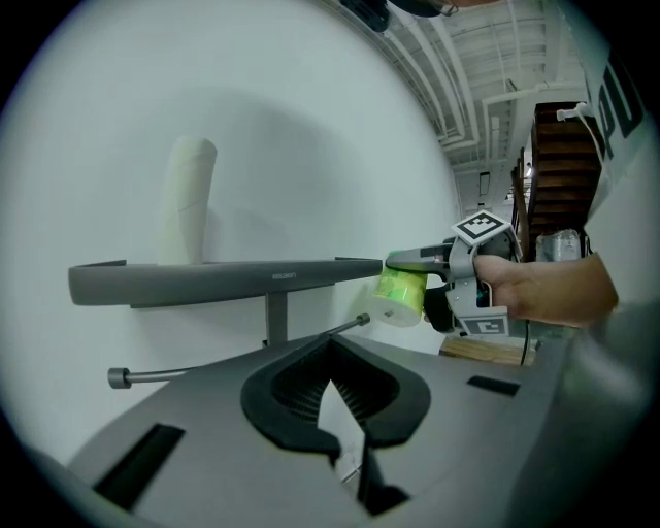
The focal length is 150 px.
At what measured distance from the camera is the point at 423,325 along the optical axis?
0.642 metres

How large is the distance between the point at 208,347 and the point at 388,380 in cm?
19.6

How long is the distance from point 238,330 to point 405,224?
516 mm

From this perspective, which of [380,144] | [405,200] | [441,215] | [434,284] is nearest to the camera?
[380,144]

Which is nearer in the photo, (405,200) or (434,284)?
(405,200)

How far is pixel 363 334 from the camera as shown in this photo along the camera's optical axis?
1.095 ft

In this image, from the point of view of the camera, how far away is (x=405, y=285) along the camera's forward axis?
21.2cm

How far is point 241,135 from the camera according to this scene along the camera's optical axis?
6.20 inches

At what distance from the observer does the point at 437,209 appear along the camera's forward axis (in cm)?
81.5

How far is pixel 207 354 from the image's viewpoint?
142mm

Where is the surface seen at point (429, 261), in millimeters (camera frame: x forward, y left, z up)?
(191, -136, 1)

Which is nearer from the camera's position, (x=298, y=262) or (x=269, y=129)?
(x=298, y=262)

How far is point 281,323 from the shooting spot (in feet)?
0.398

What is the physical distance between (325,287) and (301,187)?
0.546 feet

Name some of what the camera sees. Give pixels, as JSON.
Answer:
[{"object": "tube", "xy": [186, 201]}, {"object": "bare metal holder bar", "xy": [350, 324]}]

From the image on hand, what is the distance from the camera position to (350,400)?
82 millimetres

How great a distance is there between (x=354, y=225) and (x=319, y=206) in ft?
0.294

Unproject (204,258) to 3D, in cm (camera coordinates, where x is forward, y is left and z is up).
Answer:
(14.6, 13.8, 0.4)
